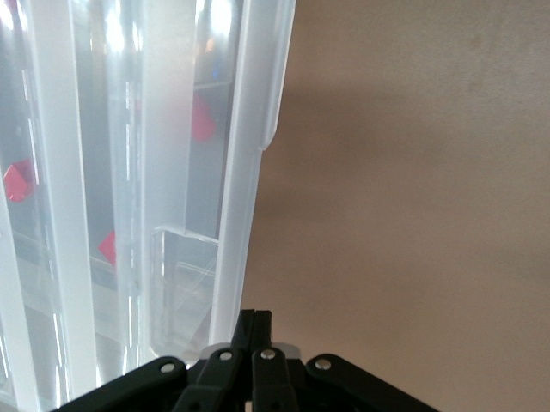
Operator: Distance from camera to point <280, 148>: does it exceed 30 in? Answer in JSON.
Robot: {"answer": false}
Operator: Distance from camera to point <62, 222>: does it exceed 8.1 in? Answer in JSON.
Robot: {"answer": true}
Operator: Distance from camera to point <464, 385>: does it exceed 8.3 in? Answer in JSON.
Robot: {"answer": true}
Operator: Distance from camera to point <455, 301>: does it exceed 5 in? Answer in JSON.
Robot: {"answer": true}
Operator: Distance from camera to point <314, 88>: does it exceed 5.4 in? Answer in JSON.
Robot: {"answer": true}
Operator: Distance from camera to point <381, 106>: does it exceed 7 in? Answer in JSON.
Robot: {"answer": true}
